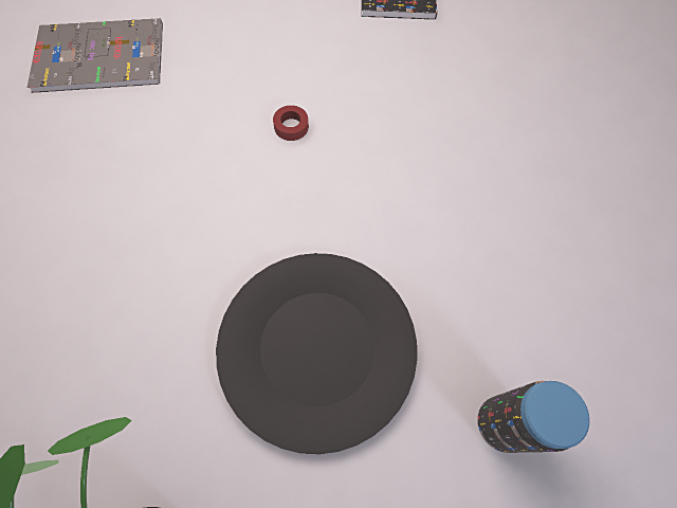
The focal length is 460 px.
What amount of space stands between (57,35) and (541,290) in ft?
2.95

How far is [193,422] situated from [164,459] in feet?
0.17

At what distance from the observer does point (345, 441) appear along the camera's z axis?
21.62 inches

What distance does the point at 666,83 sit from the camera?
0.81 meters

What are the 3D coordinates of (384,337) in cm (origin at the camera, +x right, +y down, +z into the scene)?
(6.1, 10.9, 60.8)

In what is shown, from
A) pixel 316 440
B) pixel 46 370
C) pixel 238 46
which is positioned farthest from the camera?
pixel 238 46

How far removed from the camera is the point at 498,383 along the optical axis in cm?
59.6

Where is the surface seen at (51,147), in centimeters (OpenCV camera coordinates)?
(-45.1, -16.7, 72.4)

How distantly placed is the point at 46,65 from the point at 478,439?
0.88m

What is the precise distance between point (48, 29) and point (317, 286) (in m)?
0.67

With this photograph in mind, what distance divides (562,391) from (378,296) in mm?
253

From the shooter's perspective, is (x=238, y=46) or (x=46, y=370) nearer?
(x=46, y=370)

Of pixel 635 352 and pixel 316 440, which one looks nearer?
pixel 316 440

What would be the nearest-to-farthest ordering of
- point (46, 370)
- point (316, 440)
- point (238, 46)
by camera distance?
1. point (316, 440)
2. point (46, 370)
3. point (238, 46)

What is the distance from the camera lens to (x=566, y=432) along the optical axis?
0.43m

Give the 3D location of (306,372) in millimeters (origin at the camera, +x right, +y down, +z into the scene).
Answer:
(-41, 151, 592)

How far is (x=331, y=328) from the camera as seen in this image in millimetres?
615

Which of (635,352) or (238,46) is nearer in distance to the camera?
(635,352)

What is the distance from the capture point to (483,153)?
2.430 ft

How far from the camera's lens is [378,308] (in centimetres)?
62.2

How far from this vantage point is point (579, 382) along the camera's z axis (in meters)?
0.60

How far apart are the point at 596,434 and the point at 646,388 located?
0.10m

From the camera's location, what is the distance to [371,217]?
689 millimetres
